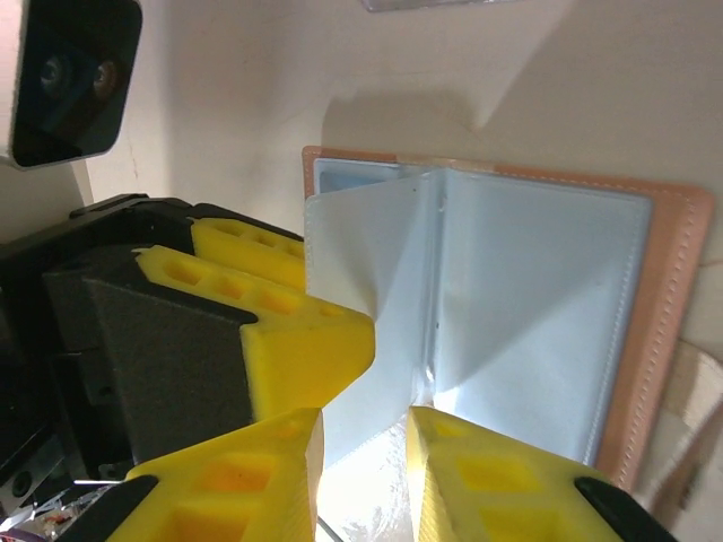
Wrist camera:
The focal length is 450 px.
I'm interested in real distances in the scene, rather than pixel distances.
range pixel [623, 443] to pixel [528, 434] = 3 cm
pixel [594, 459] observed depth = 13 cm
true distance pixel [430, 218] to pixel [671, 150] = 7 cm
3D dist pixel [153, 221] to pixel [547, 263] = 12 cm
